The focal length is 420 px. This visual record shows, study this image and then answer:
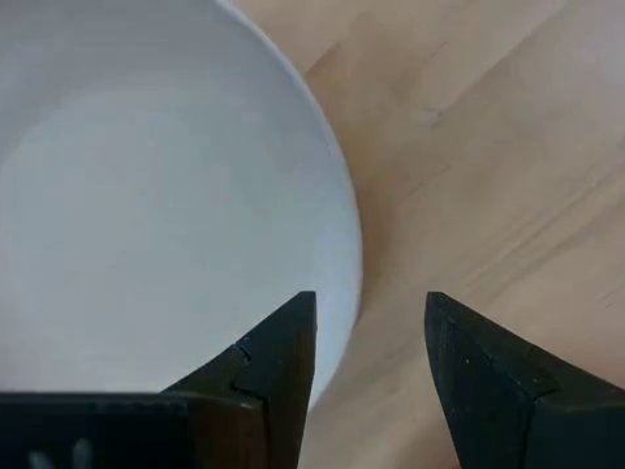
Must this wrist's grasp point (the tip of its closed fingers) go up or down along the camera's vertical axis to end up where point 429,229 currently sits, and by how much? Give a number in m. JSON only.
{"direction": "up", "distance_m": 0.022}

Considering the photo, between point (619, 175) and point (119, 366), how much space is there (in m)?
0.230

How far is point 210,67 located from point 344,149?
60 mm

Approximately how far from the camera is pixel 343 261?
16.7 cm

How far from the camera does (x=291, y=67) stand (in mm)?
153

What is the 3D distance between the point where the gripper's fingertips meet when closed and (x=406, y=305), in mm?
65

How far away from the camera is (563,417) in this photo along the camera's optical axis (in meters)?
0.051

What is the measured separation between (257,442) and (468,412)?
0.148 ft

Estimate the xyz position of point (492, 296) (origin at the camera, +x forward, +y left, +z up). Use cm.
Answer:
(16.0, -7.0, -2.4)

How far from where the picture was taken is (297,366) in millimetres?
78

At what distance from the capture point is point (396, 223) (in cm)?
16.2

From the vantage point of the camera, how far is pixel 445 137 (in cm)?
15.0

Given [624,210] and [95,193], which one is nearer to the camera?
[624,210]

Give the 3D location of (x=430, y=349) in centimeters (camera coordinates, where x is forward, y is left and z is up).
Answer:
(9.8, -2.8, -2.7)

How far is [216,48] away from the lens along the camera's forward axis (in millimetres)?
161

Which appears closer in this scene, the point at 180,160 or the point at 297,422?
the point at 297,422

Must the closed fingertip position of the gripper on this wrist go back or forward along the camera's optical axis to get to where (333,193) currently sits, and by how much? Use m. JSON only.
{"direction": "forward", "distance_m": 0.055}

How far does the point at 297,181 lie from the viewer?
0.167m

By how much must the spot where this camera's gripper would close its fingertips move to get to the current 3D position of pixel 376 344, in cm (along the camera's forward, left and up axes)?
(6.8, -1.1, -2.6)

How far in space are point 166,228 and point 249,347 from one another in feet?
0.409

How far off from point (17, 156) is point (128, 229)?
0.195 ft

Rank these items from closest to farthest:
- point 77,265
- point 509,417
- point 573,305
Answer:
point 509,417, point 573,305, point 77,265

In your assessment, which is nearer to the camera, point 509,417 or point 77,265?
point 509,417

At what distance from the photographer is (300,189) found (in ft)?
0.548

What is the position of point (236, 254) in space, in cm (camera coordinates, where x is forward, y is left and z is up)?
(18.1, 3.2, -0.9)

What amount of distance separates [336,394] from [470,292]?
7.5 cm

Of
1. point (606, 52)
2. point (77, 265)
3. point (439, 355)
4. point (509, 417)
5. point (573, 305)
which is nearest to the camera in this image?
point (509, 417)
